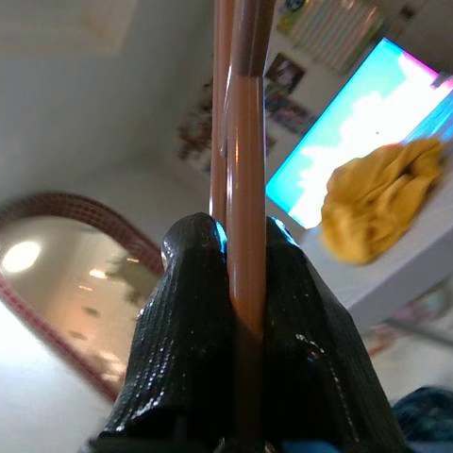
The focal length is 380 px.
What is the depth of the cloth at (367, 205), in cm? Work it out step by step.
Actual size ≈ 19.0 cm
Edges: (337, 257), (404, 144)
Size in the image = √((404 − 337)² + (257 − 144)²) = 131 px
Depth = focal length × actual size / size in the image = 380 × 19.0 / 131 = 55.1 cm
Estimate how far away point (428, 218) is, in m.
0.499
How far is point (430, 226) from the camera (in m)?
0.483
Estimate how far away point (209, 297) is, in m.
0.061
